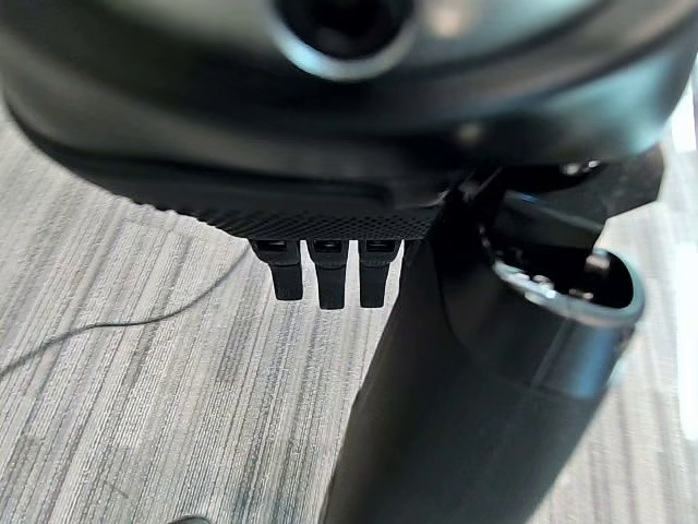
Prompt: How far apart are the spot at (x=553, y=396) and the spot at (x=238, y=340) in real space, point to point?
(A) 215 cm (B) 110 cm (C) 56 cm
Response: (C)

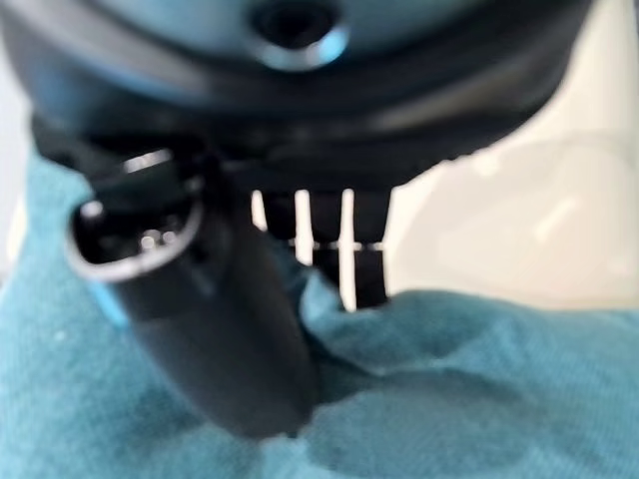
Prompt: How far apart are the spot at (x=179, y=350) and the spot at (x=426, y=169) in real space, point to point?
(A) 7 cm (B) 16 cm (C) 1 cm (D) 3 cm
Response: (A)

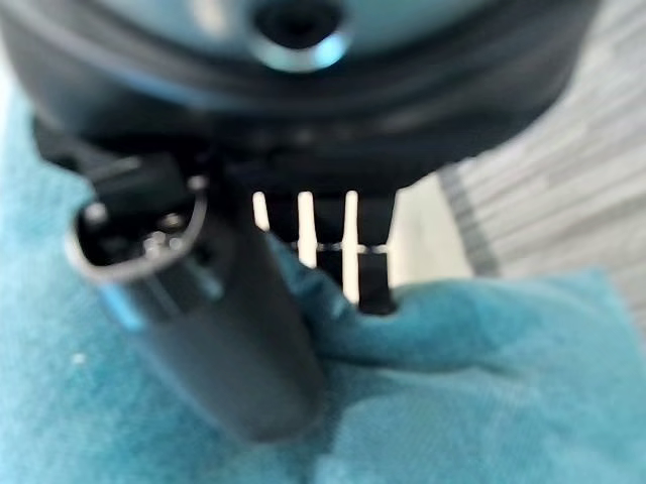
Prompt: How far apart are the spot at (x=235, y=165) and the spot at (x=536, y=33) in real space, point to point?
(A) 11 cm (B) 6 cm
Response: (B)

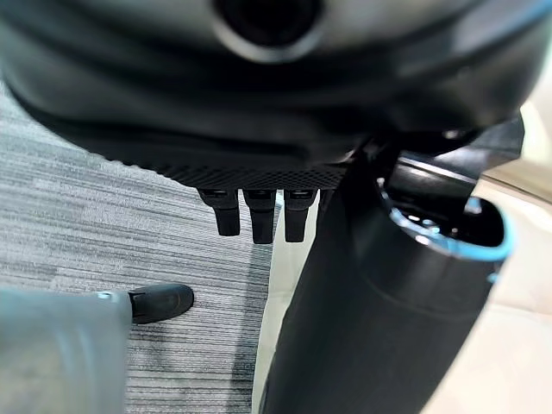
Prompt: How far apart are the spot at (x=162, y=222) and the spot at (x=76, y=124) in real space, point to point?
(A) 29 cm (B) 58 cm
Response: (B)

